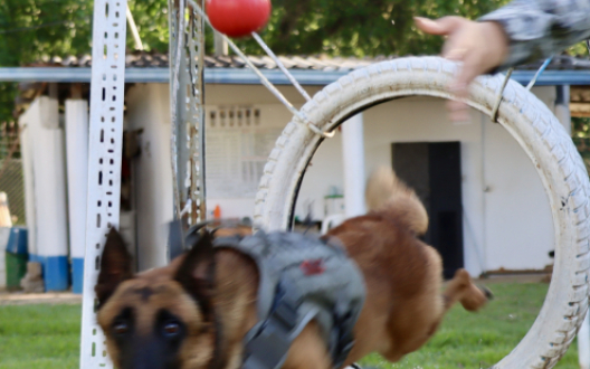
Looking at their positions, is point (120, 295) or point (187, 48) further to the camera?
point (187, 48)

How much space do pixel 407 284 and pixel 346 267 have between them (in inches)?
13.4

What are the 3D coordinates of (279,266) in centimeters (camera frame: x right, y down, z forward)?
(-3, 15, 218)

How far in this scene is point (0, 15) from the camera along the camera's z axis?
67.1 ft

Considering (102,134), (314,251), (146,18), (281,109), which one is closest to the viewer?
(314,251)

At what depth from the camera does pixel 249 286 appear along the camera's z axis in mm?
2096

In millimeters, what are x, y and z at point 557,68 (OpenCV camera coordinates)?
(3252, -1437, 15499)

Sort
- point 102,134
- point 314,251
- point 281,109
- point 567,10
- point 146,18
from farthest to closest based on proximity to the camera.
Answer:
point 146,18
point 281,109
point 102,134
point 314,251
point 567,10

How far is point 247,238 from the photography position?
2272 millimetres

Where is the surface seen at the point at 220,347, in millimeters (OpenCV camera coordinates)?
(-122, 267, 2028)

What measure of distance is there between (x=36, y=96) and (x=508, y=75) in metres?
15.7

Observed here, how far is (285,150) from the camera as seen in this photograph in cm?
359

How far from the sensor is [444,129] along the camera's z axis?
43.1ft

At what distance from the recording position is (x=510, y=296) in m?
12.3

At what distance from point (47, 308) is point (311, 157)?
34.8 feet

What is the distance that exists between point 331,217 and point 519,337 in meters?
3.94

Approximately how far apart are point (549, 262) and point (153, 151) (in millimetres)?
5784

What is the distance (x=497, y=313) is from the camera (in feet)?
39.3

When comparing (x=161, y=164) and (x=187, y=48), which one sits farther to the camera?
(x=161, y=164)

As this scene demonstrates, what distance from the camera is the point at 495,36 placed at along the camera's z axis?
1.79 metres

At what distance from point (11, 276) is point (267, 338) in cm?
1605

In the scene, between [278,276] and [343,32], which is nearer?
[278,276]

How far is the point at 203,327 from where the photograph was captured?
2.00 m
